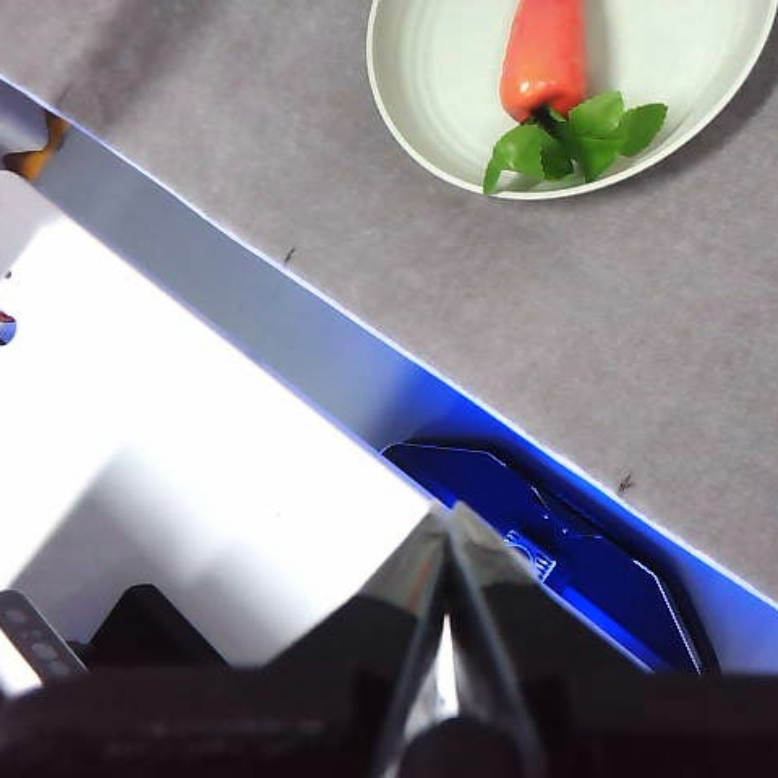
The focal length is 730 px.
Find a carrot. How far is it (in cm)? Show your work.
Position in the image: (545, 57)
Edge pixels: (504, 60), (585, 60)
Apparent span = 585 - 504 = 81 px
Physical span ≈ 3.9 cm
Depth = focal length × physical span / apparent span = 730 × 3.9 / 81 = 35.1 cm
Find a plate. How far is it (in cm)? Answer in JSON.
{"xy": [683, 55], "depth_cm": 35.5}
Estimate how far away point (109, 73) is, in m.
0.481
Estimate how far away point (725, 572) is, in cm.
30.7
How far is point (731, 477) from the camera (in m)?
0.312
